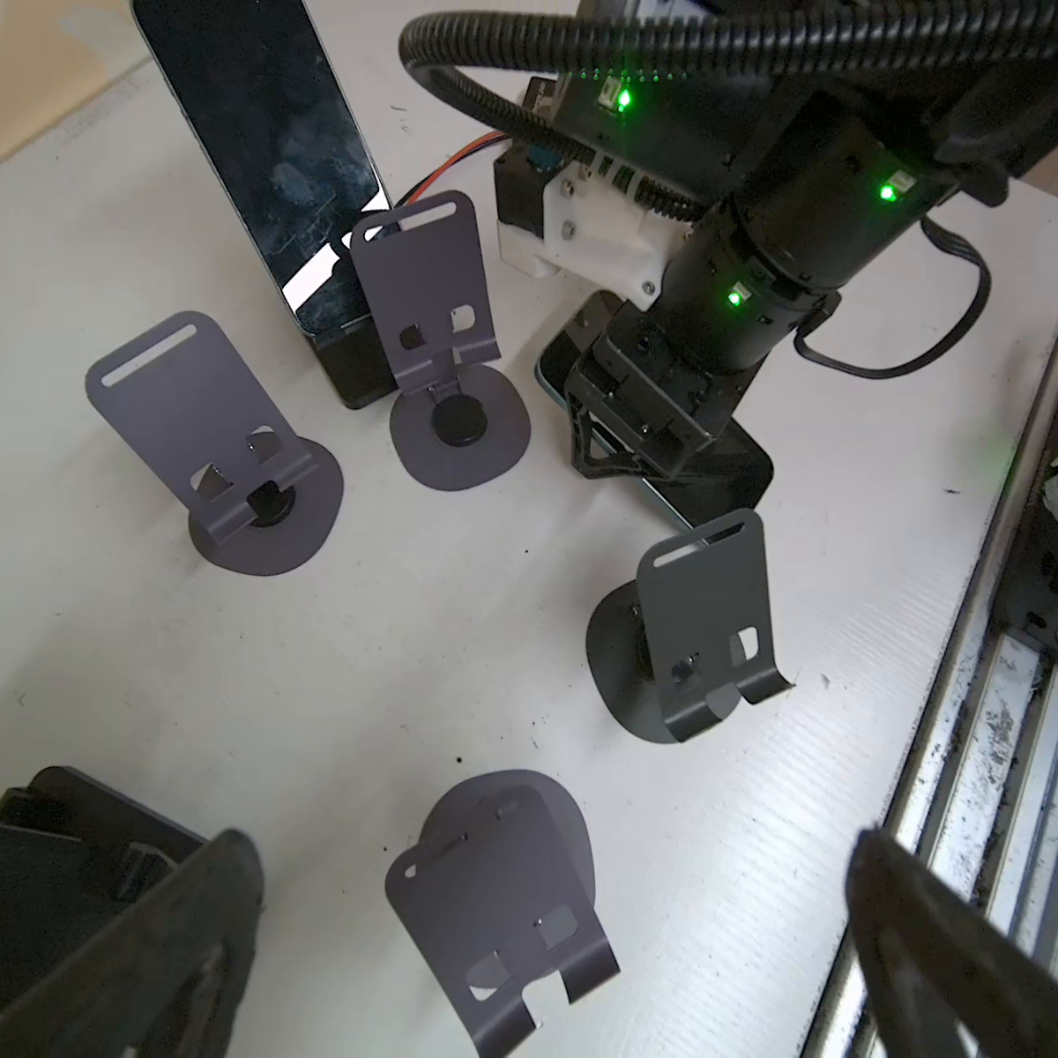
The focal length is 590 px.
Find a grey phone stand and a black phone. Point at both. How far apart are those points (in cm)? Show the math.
Grey phone stand: at (461, 416), depth ≈ 35.9 cm
Black phone: at (237, 53), depth ≈ 26.5 cm
Gap in the image plane ≈ 16.1 cm
Depth gap = 35.9 − 26.5 = 9.4 cm
Total distance = √(gap in the image plane² + depth gap²) = √(16.1² + 9.4²) = 18.6 cm
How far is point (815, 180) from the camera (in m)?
0.177
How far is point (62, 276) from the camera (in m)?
0.395
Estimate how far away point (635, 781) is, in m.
0.291
